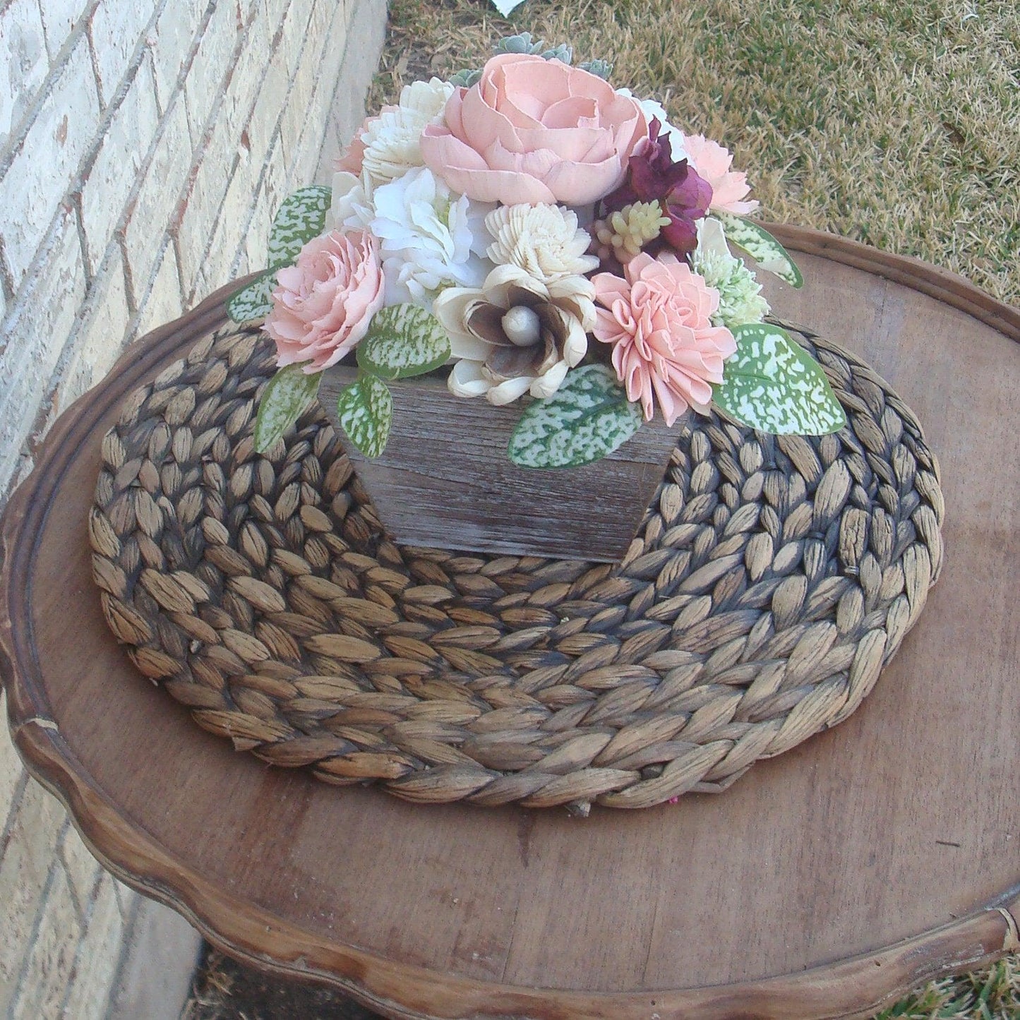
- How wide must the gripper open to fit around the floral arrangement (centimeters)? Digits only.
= 26
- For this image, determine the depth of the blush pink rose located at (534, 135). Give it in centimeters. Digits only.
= 84
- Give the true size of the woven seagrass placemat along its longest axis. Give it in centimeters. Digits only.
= 45
